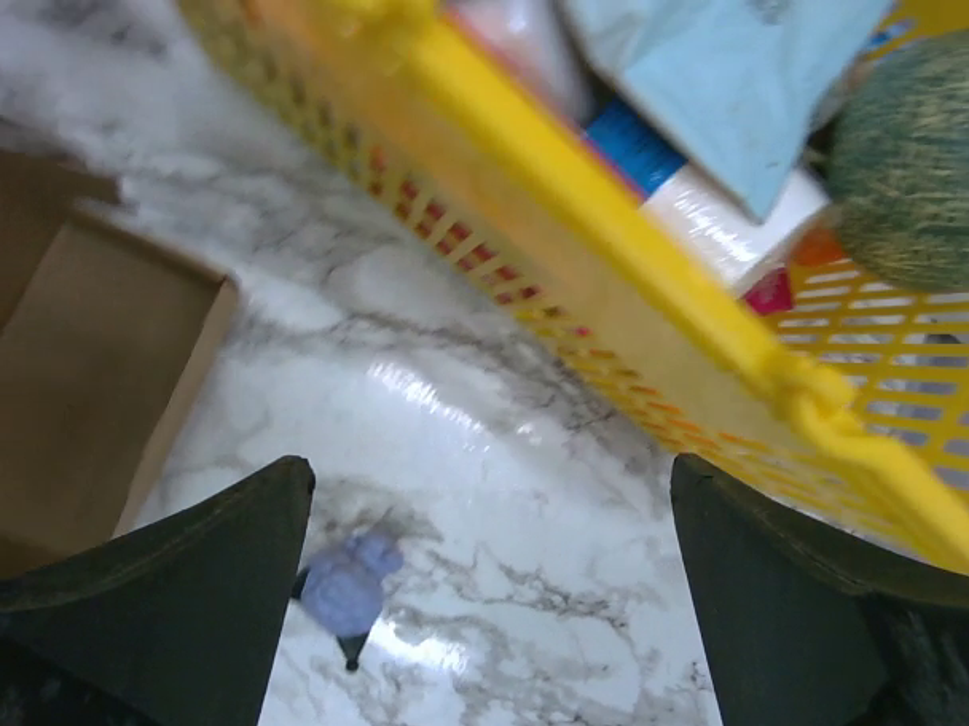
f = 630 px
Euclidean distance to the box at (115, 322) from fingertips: 27.6 cm
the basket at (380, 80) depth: 19.8 cm
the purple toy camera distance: 32.5 cm
